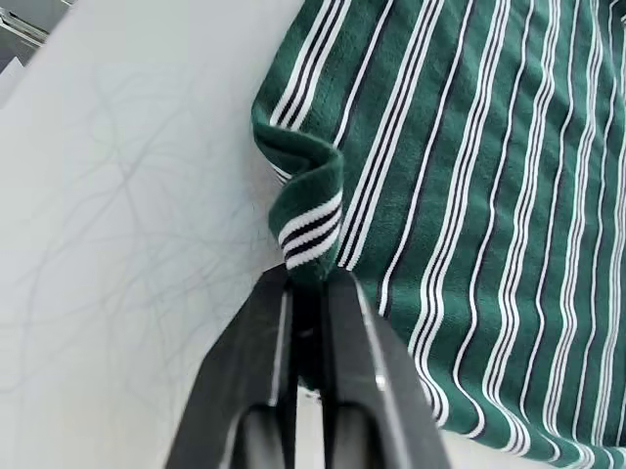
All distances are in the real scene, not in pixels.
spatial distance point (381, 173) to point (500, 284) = 8.5 cm
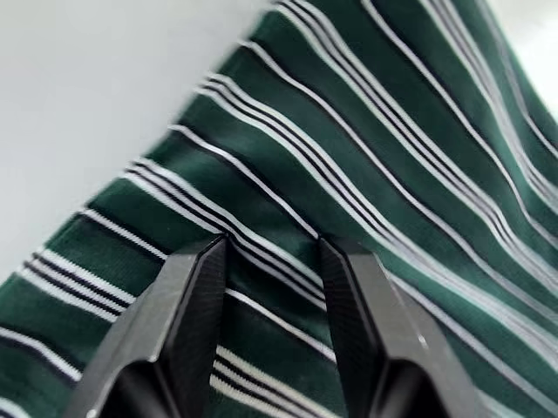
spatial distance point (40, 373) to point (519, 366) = 18.2 cm
